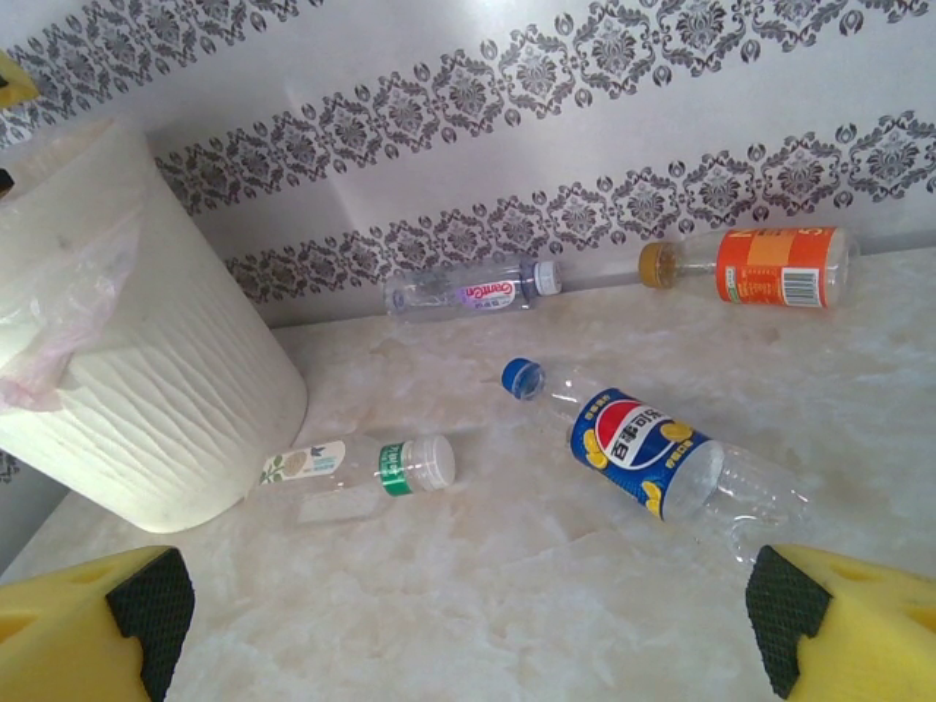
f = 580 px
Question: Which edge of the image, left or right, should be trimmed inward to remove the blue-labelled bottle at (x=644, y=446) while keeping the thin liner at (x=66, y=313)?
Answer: right

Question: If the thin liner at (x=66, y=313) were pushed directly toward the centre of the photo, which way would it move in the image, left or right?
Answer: right

